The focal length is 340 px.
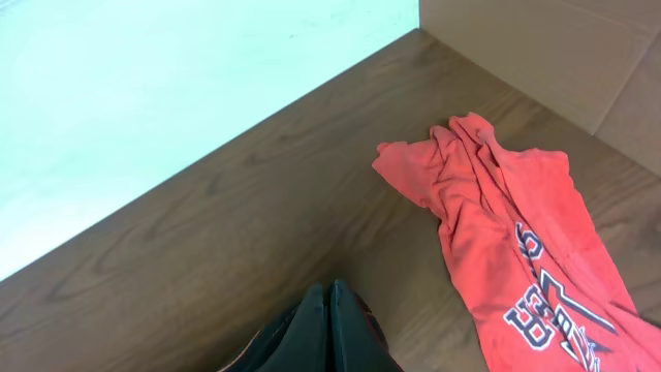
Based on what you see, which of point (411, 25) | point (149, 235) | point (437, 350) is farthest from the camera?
point (411, 25)

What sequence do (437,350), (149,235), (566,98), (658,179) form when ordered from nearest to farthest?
(437,350) → (658,179) → (566,98) → (149,235)

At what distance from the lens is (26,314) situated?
58.1cm

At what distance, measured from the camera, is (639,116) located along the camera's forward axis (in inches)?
16.82

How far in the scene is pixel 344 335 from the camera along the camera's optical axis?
6.4 centimetres

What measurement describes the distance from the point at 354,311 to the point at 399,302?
15.86 inches

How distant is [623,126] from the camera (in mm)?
452

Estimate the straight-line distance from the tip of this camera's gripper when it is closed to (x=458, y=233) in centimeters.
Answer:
39.6

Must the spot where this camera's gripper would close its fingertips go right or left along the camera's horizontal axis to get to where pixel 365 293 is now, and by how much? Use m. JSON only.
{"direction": "right", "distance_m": 0.052}

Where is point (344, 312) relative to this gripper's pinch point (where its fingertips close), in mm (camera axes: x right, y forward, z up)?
(4, -22, 7)

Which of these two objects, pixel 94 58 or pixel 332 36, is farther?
pixel 332 36

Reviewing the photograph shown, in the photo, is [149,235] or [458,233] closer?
[458,233]

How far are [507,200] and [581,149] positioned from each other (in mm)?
163

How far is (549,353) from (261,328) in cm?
35.3

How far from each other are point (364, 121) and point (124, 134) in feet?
1.364

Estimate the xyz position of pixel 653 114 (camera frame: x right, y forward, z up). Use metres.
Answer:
(0.404, 0.412, 0.087)

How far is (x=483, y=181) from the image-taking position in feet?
1.509

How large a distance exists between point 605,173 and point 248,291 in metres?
0.541

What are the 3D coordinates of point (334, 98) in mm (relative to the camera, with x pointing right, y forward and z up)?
(14, 674, 172)

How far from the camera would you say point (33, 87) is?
452 mm

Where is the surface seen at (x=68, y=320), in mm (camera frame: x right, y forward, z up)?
(-432, 554, -228)

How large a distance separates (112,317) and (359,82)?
1.998 ft

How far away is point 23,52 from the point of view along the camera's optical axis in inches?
16.62

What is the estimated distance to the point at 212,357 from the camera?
46.6 cm

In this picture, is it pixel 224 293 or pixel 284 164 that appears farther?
pixel 284 164

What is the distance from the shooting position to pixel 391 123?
1.983 feet

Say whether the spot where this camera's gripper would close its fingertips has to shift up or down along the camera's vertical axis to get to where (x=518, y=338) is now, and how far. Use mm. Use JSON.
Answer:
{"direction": "down", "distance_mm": 139}
